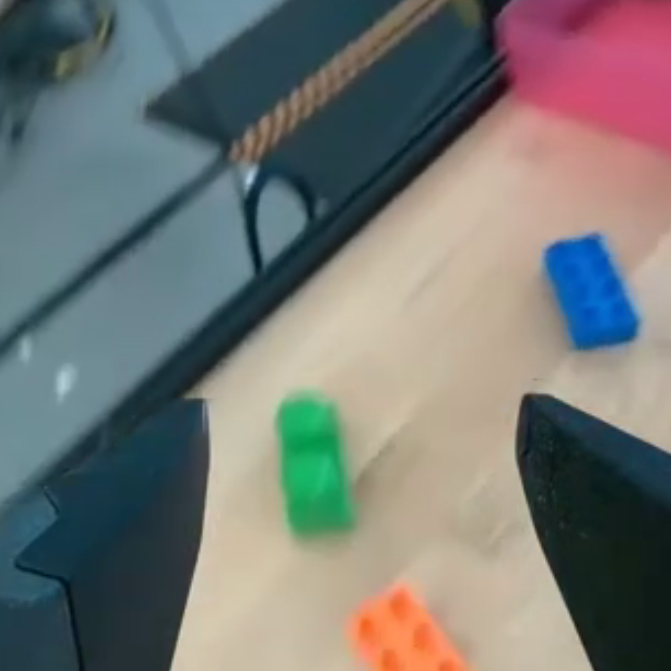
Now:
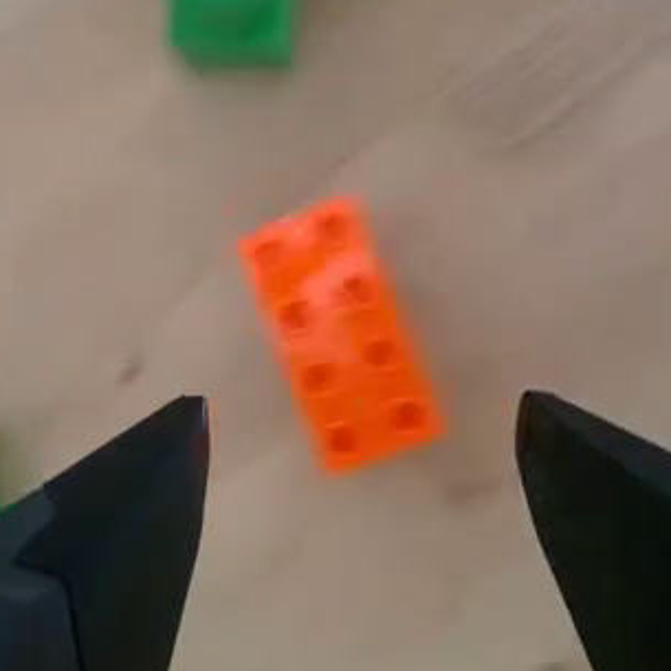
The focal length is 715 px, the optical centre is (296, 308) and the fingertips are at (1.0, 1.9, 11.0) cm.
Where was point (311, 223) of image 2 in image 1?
[387, 602]
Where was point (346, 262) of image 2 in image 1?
[412, 621]
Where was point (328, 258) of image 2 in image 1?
[401, 619]
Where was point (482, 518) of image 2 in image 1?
out of view
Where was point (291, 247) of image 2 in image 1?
[378, 618]
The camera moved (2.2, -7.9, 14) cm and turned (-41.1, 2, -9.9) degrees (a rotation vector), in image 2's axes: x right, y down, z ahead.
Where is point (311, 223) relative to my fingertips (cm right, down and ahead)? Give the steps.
Same point in image 1: (387, 602)
Lens distortion: small
Without the rotation = (387, 602) rotated by (41.1, -2, 9.9) degrees = (354, 77)
Parallax in y = 77 - 223 = -146 px
Pixels from centre = 77 - 308 = -231 px
Depth = (focal length · move down - pixels from centre · move ahead) / parallax = (715 · (-7.9) - (-231) · 14) / (-146) = (-5648.5 - (-3234)) / (-146) = -2414.5 / (-146) = 16.5 cm
Right of the camera = (x - centre x) · depth / focal length = (311 - 296) · 16.5 / 715 = 0.3 cm
Down from the camera = (y - centre y) · depth / focal length = (223 - 308) · 16.5 / 715 = -2.0 cm
From the fingertips = (right, down, depth) - fingertips = (0.3, -2.0, 16.5) - (1.0, 1.9, 11.0) = (-0.7, -3.9, 5.5) cm
Between the fingers? no
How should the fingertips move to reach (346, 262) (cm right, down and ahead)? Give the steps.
Same point in image 1: (412, 621)
Lens distortion: small
Without the rotation = (412, 621) rotated by (41.1, -2, 9.9) degrees = (373, 98)
Parallax in y = 98 - 262 = -164 px
Pixels from centre = 98 - 308 = -210 px
Depth = (focal length · move down - pixels from centre · move ahead) / parallax = (715 · (-7.9) - (-210) · 14) / (-164) = (-5648.5 - (-2940)) / (-164) = -2708.5 / (-164) = 16.5 cm
Right of the camera = (x - centre x) · depth / focal length = (346 - 296) · 16.5 / 715 = 1.2 cm
Down from the camera = (y - centre y) · depth / focal length = (262 - 308) · 16.5 / 715 = -1.1 cm
From the fingertips = (right, down, depth) - fingertips = (1.2, -1.1, 16.5) - (1.0, 1.9, 11.0) = (0.2, -3.0, 5.5) cm
Between the fingers? no
